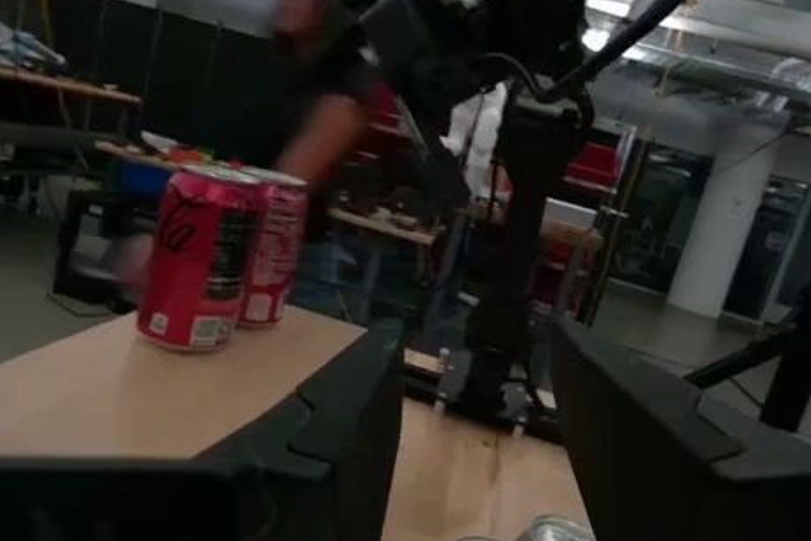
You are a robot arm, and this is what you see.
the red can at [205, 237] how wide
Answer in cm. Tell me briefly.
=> The red can at [205, 237] is roughly 6 cm across.
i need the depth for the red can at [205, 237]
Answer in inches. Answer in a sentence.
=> The distance between the lens and the red can at [205, 237] is 15 in.
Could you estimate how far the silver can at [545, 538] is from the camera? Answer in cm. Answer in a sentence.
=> Looking through the camera, the silver can at [545, 538] is about 35 cm away.
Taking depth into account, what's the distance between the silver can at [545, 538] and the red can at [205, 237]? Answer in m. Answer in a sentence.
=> The actual distance between the silver can at [545, 538] and the red can at [205, 237] is close to 0.29 m.
